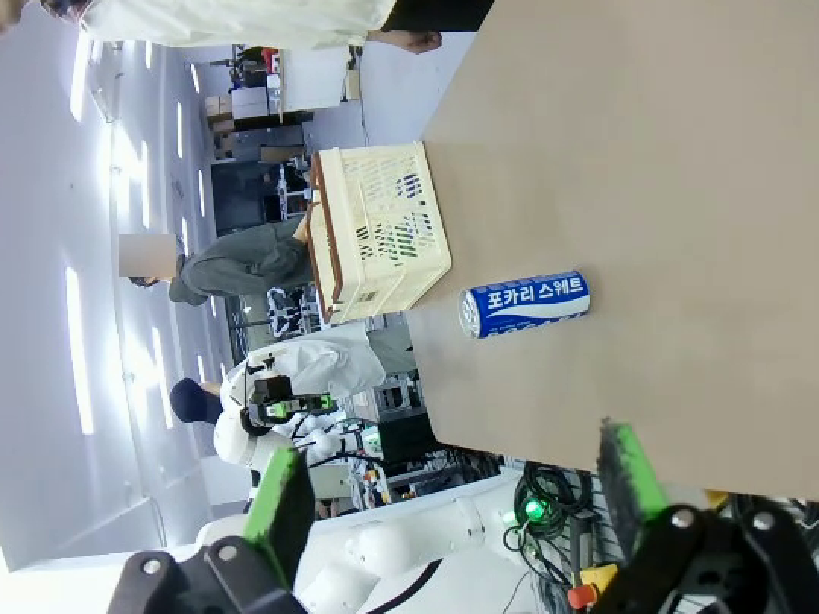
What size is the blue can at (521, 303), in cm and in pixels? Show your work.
Physical span ≈ 13.8 cm
Edge pixels: (461, 316), (589, 289)
Span in pixels = √((589 - 461)² + (316 - 289)²) = 131 px
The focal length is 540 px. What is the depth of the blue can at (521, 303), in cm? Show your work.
Depth = focal length × physical span / span in pixels = 540 × 13.8 / 131 = 56.9 cm
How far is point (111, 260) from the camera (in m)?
3.858
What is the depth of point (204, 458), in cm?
530.2
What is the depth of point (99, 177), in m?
3.699
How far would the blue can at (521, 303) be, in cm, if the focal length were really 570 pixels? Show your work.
Depth = focal length × physical span / span in pixels = 570 × 13.8 / 131 = 60.0 cm
